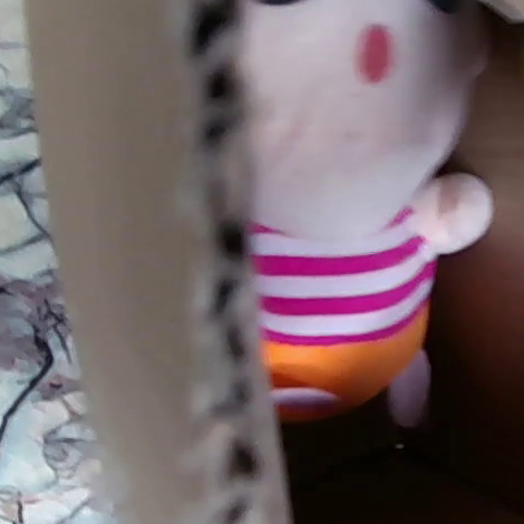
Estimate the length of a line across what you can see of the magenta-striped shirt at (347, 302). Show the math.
Real span ≈ 3.1 cm
Edge pixels: (341, 242), (352, 343)
Span in the image = sqrt((352 - 341)^2 + (343 - 242)^2) = 102 px
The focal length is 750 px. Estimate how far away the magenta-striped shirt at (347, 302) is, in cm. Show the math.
Distance = focal length * real span / span in the image = 750 * 3.1 / 102 = 22.8 cm
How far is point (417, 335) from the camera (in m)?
0.233
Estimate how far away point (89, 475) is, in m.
0.345
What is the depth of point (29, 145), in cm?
38.3
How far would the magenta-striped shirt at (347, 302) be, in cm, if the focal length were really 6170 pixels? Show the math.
Distance = focal length * real span / span in the image = 6170 * 3.1 / 102 = 187.5 cm
